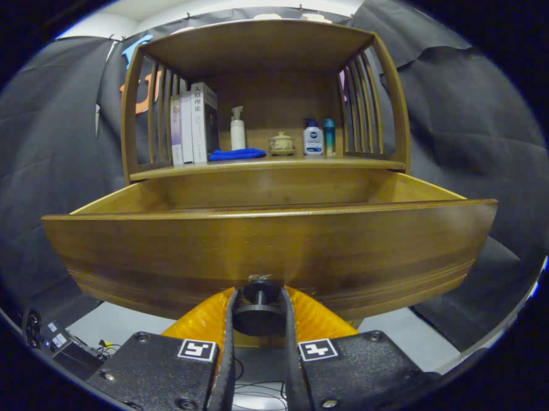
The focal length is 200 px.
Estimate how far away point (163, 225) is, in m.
0.131
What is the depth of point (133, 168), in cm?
34.5
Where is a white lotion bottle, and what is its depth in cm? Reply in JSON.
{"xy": [236, 125], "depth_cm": 58.8}
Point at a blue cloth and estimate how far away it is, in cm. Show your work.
Location: (247, 153)
Edge pixels: (211, 155), (265, 153)
Size in the image = √((265 - 211)² + (155 - 153)²) = 54 px
True size ≈ 15.0 cm
Distance = focal length × true size / size in the image = 200 × 15.0 / 54 = 55.6 cm
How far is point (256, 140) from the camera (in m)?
0.643
